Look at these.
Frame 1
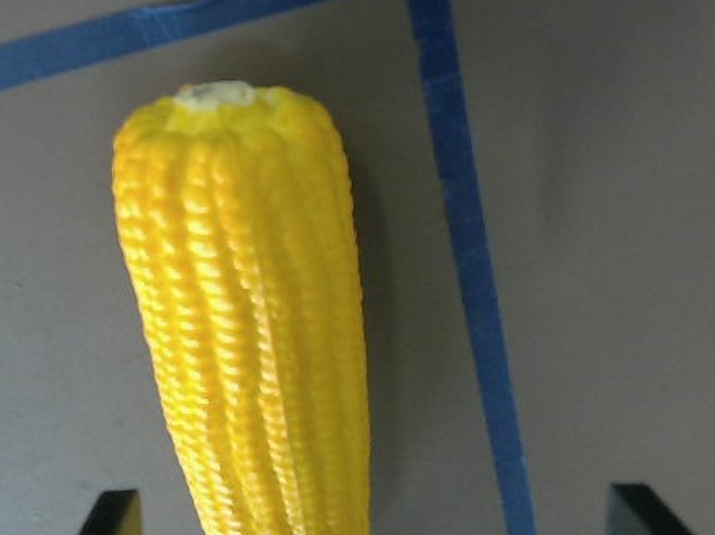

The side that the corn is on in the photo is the left.
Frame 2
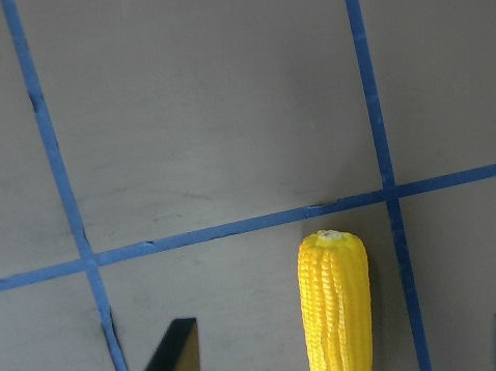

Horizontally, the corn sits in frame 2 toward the right.
